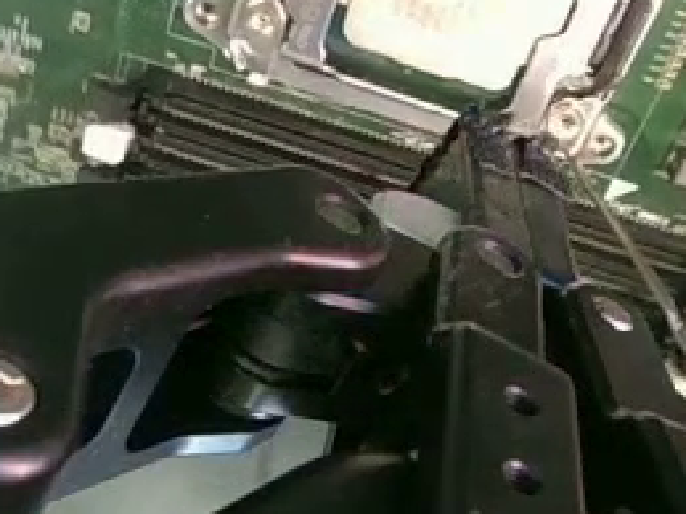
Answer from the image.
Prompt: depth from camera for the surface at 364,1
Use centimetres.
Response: 21.6

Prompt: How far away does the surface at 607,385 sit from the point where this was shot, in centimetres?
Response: 10.7

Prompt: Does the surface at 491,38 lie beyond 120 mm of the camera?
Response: Yes.

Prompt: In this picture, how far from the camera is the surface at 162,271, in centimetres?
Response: 9.1

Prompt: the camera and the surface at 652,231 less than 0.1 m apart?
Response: No.

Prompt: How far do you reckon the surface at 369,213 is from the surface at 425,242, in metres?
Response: 0.013

